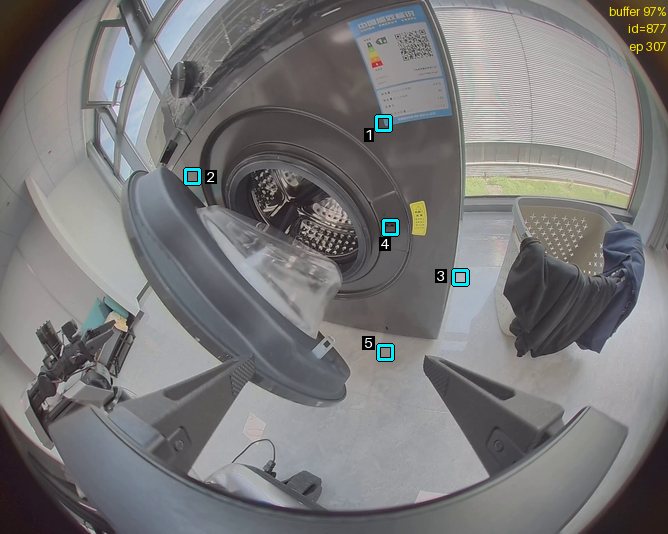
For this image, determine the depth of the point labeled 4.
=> 25.5 cm
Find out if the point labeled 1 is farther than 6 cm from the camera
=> yes
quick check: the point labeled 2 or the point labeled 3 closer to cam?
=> the point labeled 2
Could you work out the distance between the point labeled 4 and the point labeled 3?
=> 57.1 cm
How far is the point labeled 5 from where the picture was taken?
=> 57.0 cm
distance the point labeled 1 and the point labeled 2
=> 39.2 cm
